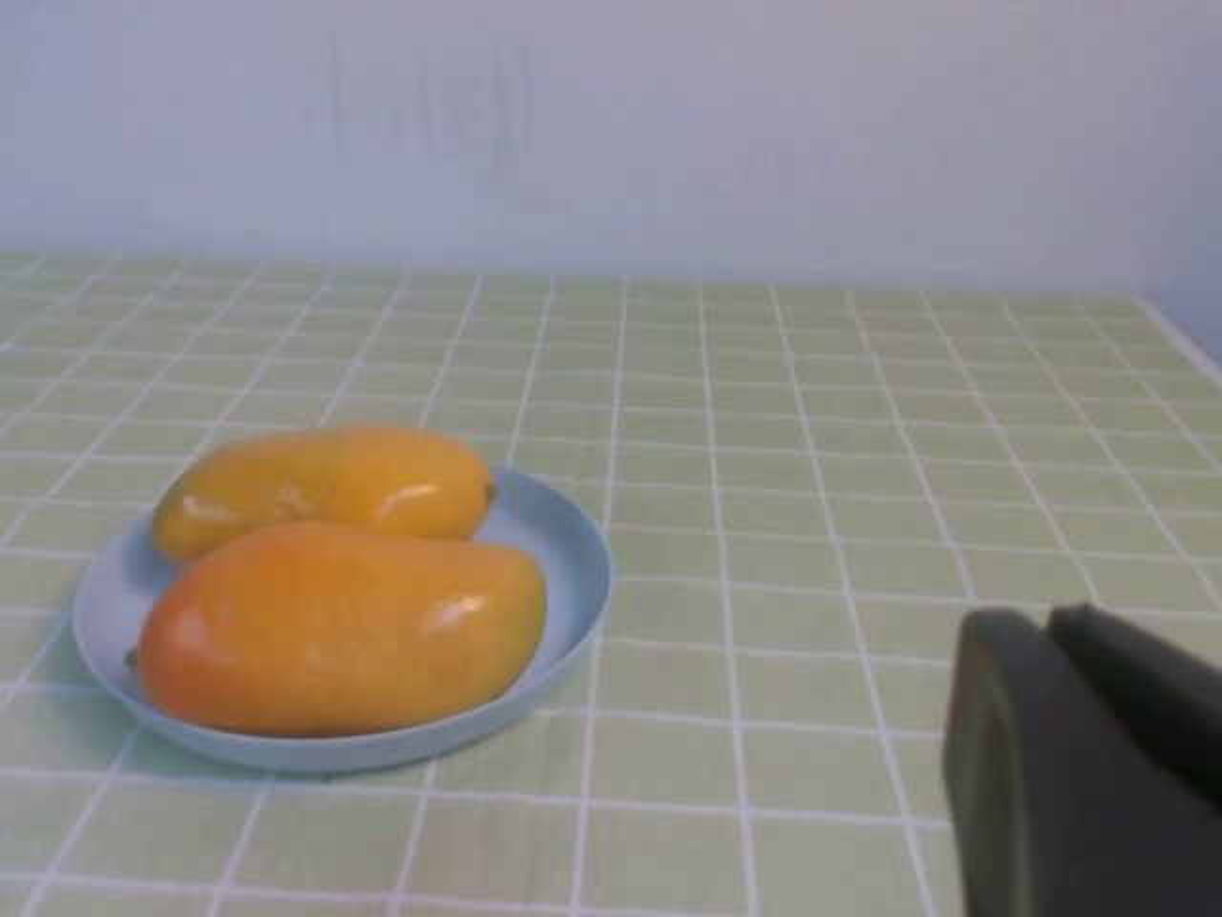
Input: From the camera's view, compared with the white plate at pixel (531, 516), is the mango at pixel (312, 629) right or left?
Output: left
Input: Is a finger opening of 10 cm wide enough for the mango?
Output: yes
